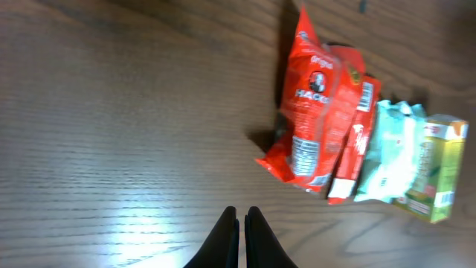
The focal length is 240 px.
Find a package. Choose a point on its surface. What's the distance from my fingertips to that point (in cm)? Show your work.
Where the fingertips would meet: at (237, 220), depth ≈ 9.5 cm
Package: at (427, 200), depth ≈ 30.7 cm
Ahead = object depth - fingertip depth = 30.7 - 9.5 = 21.2 cm
Right of the fingertips ≈ 24.2 cm
Down from the fingertips ≈ 5.1 cm
Straight-line distance = √(ahead² + right² + down²) = √(21.2² + 24.2² + 5.1²) = 32.6 cm
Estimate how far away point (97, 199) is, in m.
0.187
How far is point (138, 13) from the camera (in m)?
0.175
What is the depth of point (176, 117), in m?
0.201
